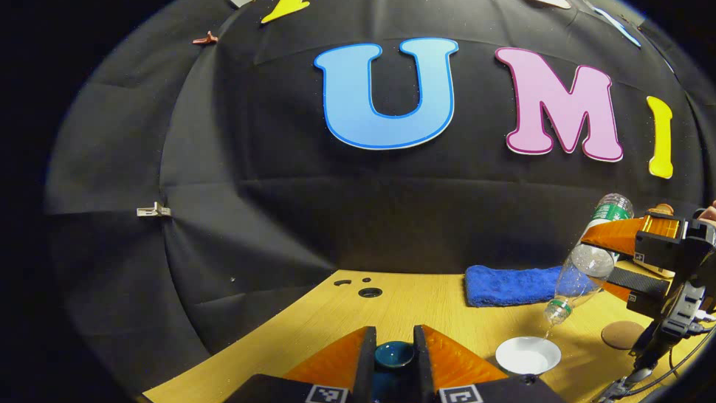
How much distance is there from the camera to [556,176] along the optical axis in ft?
1.211

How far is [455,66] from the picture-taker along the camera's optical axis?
0.390m

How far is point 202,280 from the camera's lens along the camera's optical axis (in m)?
0.483

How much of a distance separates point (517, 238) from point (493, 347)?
0.307 meters

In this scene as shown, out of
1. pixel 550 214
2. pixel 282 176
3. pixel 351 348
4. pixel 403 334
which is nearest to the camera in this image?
pixel 351 348

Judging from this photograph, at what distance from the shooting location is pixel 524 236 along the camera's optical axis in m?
0.428

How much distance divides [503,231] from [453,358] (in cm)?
45.4

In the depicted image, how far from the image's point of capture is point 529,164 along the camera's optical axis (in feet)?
1.269

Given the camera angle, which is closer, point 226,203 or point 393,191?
point 393,191

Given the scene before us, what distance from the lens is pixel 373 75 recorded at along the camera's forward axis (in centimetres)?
43.7

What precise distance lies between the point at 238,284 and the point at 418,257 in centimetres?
49.4

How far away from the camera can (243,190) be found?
58.6 centimetres

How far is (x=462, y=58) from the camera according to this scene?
1.250 ft

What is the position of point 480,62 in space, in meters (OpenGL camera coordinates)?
(0.247, 0.352, -0.370)

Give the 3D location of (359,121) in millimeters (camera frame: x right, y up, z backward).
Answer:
(0, 188, -459)

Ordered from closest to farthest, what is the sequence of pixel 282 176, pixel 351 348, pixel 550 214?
pixel 351 348 < pixel 550 214 < pixel 282 176

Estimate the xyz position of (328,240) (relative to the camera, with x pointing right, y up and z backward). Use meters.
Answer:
(-0.078, -0.114, -0.603)

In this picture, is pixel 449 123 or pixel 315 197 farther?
pixel 315 197

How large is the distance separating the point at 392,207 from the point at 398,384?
1.462 feet

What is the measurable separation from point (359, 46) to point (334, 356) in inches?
23.56

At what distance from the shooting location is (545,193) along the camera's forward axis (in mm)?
387

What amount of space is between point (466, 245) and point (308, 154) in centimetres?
43.7

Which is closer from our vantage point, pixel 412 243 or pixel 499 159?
pixel 499 159
